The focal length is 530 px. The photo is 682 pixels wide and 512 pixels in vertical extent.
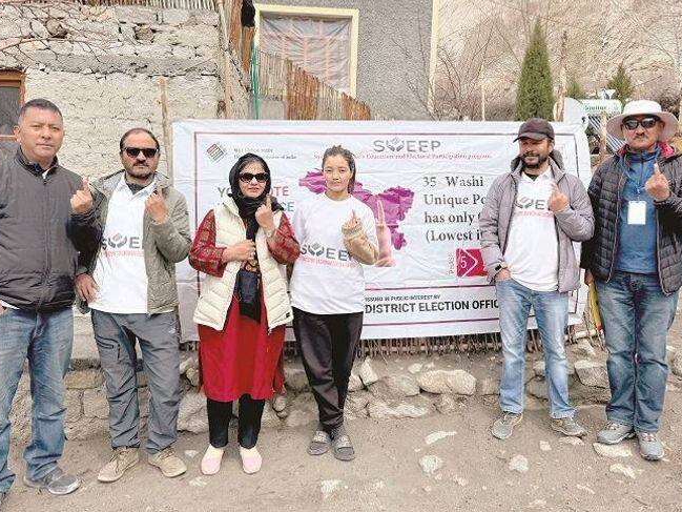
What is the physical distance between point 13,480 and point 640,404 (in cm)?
363

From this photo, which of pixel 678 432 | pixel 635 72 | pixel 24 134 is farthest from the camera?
pixel 635 72

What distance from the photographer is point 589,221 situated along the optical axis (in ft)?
10.4

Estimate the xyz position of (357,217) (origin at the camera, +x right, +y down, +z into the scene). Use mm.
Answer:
(98, -224, 3073)

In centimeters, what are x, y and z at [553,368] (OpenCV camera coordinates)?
(134, 71, 333)

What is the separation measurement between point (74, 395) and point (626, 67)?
3508 centimetres

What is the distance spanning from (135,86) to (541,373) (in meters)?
4.60

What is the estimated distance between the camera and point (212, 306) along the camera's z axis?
9.79 feet

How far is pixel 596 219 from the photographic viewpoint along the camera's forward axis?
3.31 m

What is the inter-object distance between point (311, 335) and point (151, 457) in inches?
46.9

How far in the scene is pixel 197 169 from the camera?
12.5 feet

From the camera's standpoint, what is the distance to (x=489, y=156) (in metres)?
4.05

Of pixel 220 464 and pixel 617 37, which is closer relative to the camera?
pixel 220 464

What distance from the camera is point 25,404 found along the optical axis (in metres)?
3.73

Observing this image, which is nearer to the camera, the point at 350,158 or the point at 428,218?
the point at 350,158

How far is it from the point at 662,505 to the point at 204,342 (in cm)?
266

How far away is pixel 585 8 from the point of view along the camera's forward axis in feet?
117

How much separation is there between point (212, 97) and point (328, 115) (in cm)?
478

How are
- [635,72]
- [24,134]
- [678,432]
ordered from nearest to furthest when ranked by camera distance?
1. [24,134]
2. [678,432]
3. [635,72]

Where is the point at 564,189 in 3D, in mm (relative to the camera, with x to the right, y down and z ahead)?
(1362, -402, 3215)

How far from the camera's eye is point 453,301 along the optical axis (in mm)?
4011

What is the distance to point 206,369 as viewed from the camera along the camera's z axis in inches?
120

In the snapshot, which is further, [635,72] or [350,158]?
[635,72]
